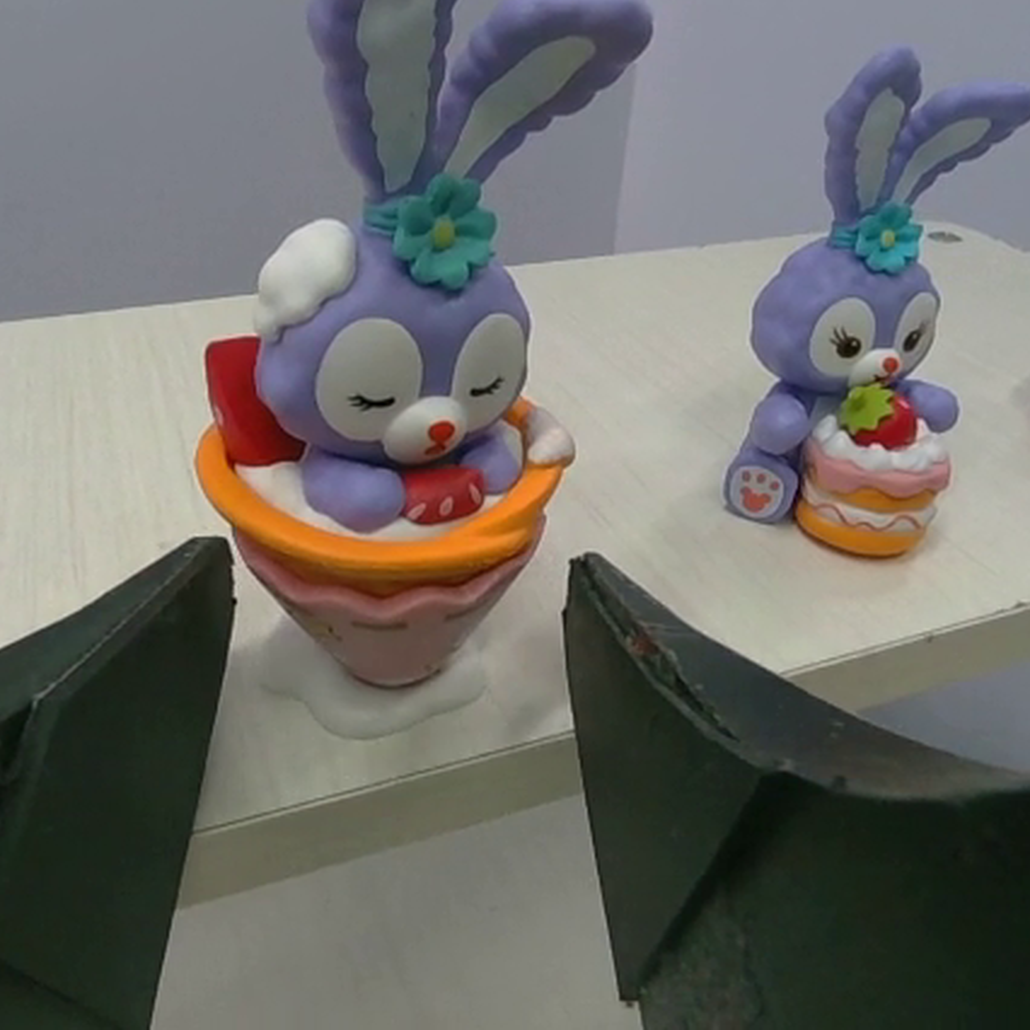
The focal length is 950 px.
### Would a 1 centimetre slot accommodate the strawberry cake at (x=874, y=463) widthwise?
no

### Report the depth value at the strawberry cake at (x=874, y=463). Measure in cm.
17 centimetres.

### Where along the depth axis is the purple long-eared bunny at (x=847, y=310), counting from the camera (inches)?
Roughly 7 inches from the viewpoint.

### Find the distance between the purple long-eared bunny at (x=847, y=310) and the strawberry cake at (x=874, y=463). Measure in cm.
It comes to 3 centimetres.

